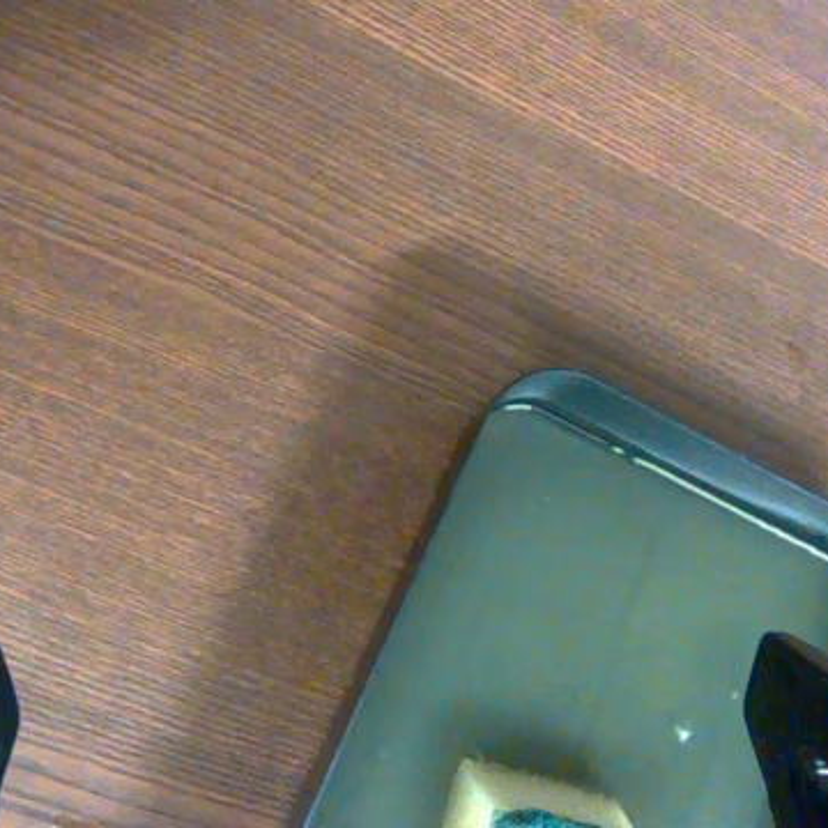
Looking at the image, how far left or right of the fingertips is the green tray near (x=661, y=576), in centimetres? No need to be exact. right by 10 centimetres
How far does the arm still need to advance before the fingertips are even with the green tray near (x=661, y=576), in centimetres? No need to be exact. 14 centimetres
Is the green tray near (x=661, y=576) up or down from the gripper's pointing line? down
